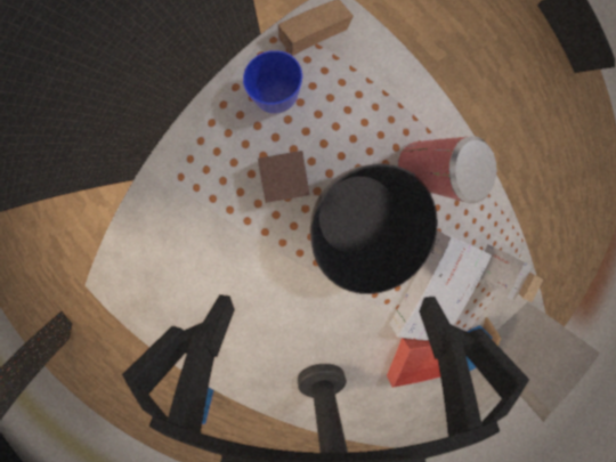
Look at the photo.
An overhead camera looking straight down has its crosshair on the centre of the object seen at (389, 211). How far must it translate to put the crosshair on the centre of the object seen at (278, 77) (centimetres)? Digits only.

19

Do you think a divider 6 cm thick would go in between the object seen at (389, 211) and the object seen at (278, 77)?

yes

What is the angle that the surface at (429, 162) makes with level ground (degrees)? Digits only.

90

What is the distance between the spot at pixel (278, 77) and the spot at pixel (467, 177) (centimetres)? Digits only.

24

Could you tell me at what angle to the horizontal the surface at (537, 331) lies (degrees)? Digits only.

90

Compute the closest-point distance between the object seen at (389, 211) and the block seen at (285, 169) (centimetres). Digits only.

1

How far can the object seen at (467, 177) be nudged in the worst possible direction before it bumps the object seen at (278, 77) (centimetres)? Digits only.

15

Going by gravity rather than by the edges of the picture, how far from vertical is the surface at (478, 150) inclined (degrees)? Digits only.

90

